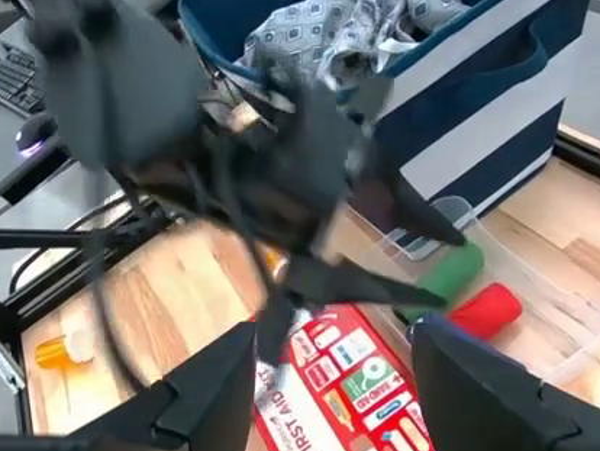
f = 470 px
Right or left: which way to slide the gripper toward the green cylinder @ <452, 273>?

right

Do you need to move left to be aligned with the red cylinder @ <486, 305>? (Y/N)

N

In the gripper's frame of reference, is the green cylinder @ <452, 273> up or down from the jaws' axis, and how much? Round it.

down by 0.12 m

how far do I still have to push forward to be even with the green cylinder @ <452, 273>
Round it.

0.35 m

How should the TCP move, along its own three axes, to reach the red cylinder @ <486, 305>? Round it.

right by 0.17 m, down by 0.14 m, forward by 0.30 m

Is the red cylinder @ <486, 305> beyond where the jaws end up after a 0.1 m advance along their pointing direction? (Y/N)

Y

